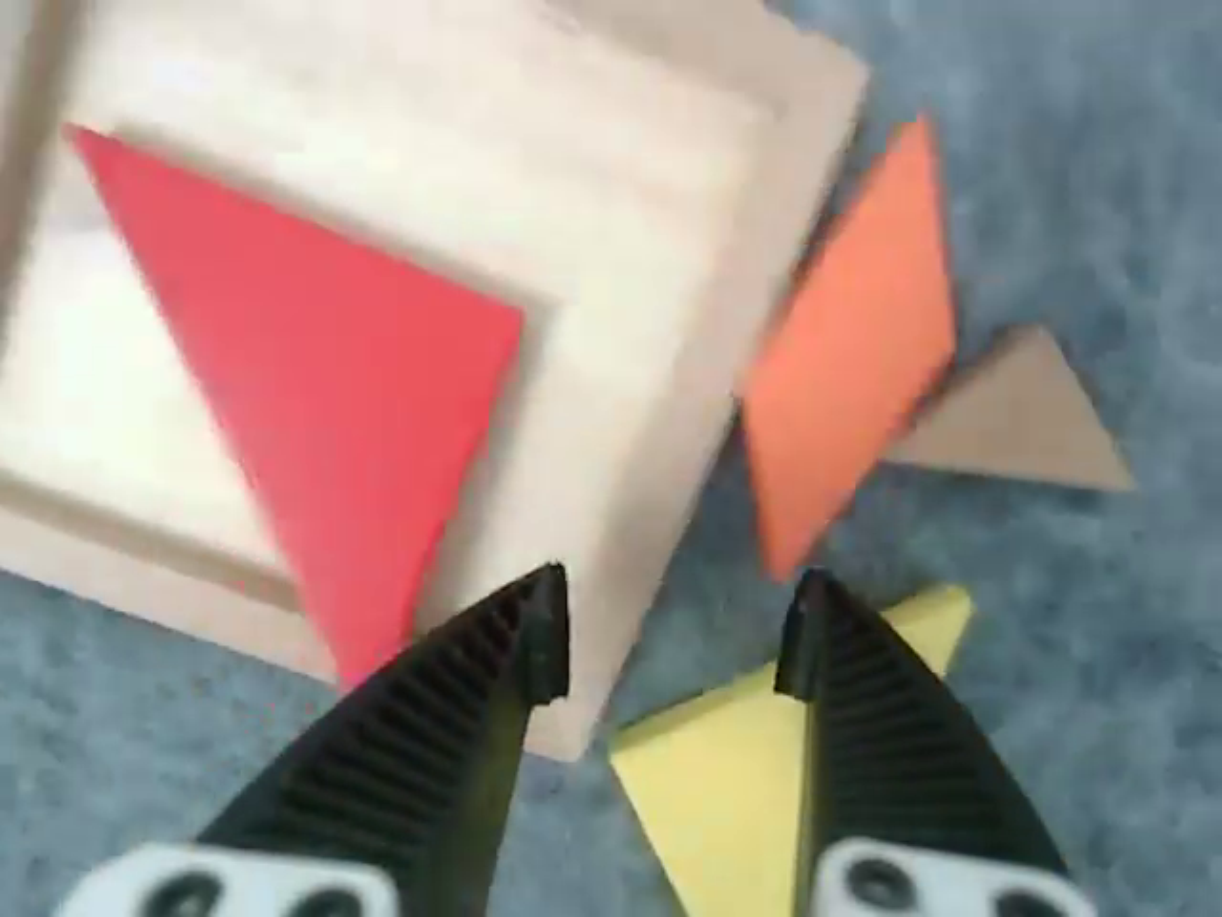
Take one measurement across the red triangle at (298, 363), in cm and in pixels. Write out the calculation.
Real size ≈ 4.1 cm
Endpoints: (213, 407), (455, 285)
Size in the image = √((455 - 213)² + (407 - 285)²) = 271 px
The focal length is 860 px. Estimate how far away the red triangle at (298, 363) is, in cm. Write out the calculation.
Distance = focal length · real size / size in the image = 860 · 4.1 / 271 = 13.0 cm
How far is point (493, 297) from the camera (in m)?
0.138
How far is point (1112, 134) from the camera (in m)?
0.141
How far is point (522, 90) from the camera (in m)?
0.133
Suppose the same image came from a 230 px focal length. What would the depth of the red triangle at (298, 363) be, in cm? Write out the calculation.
Distance = focal length · real size / size in the image = 230 · 4.1 / 271 = 3.5 cm
